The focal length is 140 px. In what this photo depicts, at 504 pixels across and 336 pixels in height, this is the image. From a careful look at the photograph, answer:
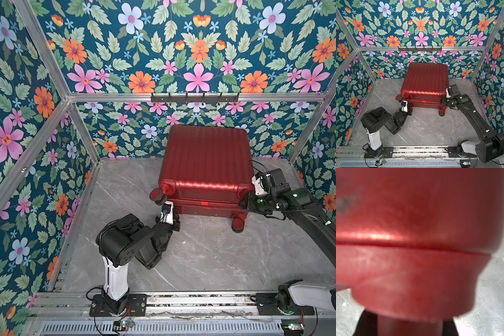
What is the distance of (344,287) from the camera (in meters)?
0.07

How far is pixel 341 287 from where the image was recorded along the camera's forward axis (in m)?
0.07

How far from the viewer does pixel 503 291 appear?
0.848 ft

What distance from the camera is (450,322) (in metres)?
0.08

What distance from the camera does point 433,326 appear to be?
0.07 m

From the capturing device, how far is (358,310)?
327mm

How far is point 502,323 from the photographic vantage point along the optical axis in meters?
0.26

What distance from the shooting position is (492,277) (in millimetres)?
262
